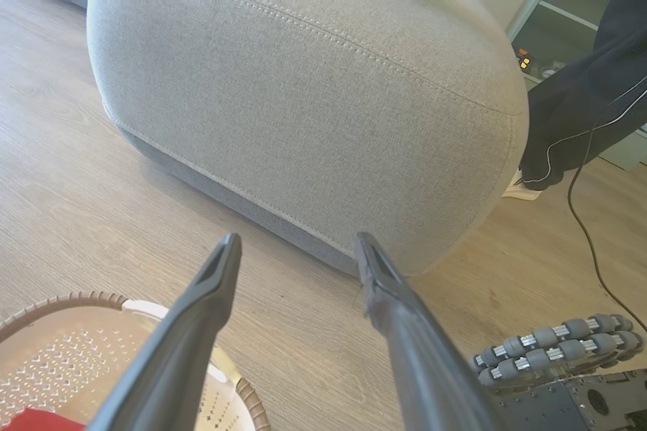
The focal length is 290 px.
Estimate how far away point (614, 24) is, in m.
0.572
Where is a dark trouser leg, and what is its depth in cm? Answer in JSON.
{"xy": [552, 141], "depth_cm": 72.4}
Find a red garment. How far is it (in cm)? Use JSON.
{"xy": [46, 418], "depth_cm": 25.9}
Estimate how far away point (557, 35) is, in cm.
122.6
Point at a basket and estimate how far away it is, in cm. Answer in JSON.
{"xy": [48, 361], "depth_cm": 24.7}
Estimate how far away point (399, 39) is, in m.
0.271
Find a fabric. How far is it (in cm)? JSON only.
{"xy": [339, 105], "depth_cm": 28.5}
